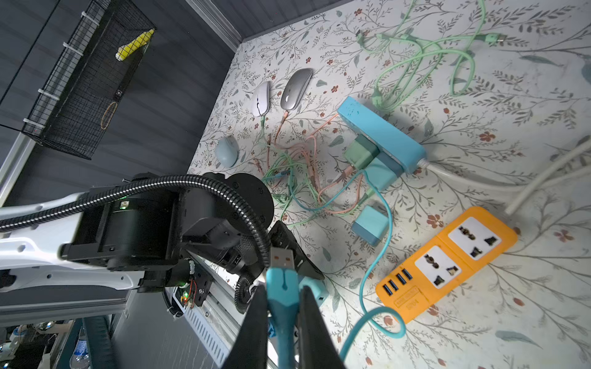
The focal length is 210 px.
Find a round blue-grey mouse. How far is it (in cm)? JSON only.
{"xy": [226, 151], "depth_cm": 59.3}
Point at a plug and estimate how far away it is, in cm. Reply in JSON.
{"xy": [282, 278], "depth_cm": 10.5}
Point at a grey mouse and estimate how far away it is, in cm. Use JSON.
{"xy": [296, 85], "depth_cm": 50.7}
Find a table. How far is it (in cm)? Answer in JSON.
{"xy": [528, 144], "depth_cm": 25.4}
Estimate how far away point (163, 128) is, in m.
0.726
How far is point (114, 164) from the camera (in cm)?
64.8
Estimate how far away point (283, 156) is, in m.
0.493
